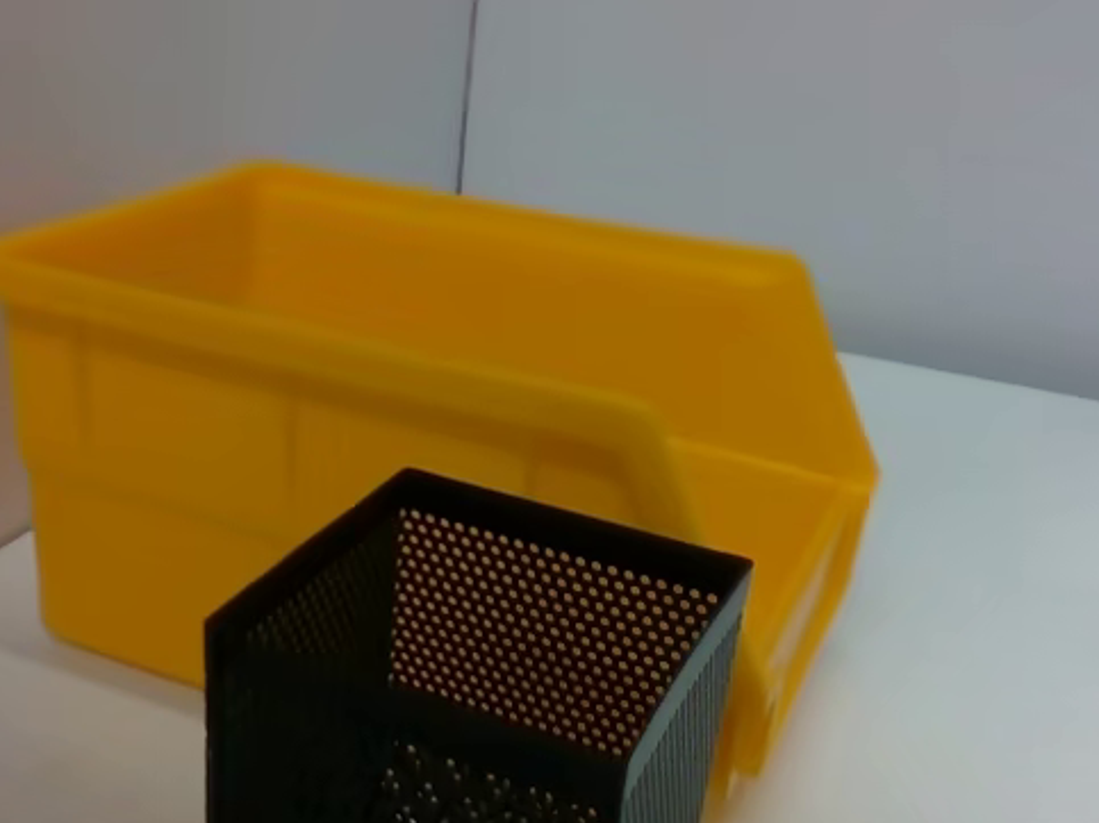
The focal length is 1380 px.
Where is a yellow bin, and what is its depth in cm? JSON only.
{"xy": [246, 342], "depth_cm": 31.5}
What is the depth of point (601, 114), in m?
0.73
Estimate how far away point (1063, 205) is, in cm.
66.1
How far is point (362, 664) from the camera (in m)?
0.27
